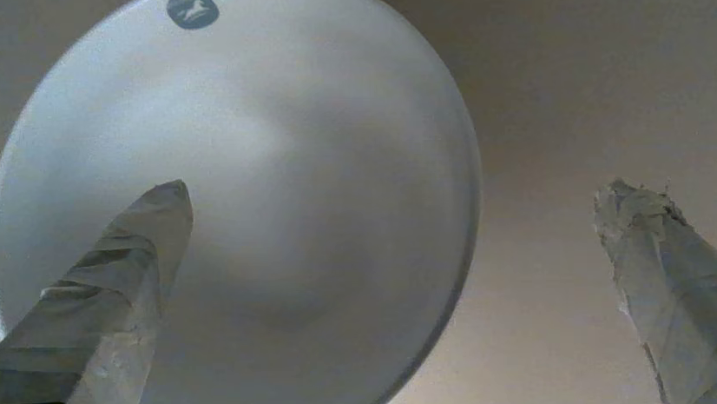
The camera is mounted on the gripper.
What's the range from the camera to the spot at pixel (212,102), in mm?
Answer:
The z-distance from the camera to the spot at pixel (212,102) is 162 mm.
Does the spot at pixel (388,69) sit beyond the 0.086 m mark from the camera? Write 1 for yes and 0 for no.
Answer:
1
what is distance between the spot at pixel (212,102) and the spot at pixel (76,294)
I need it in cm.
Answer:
In the real scene, the spot at pixel (212,102) and the spot at pixel (76,294) are separated by 8.8 cm, point to point.
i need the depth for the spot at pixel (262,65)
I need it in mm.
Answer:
The range from the camera to the spot at pixel (262,65) is 155 mm.
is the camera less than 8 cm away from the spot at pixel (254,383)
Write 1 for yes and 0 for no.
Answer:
0
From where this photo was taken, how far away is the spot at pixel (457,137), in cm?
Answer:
In this image, the depth of the spot at pixel (457,137) is roughly 12.2 cm.
